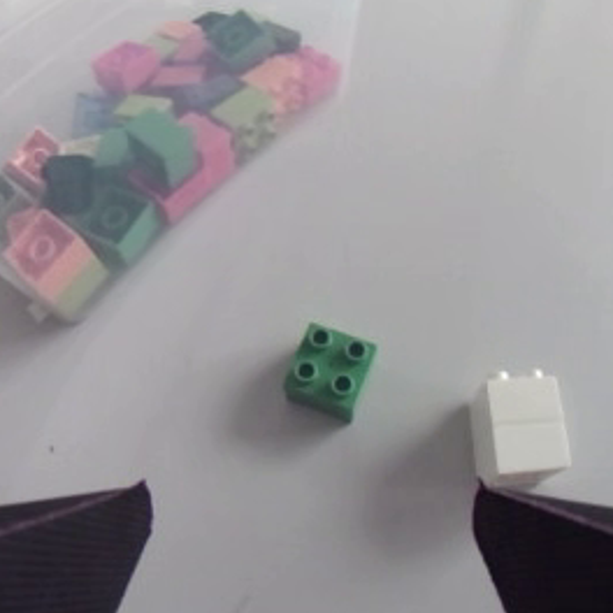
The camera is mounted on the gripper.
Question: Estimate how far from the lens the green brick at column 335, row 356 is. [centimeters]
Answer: Its depth is about 22.1 centimeters.

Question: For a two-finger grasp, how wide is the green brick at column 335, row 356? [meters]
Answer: Something like 0.031 meters.

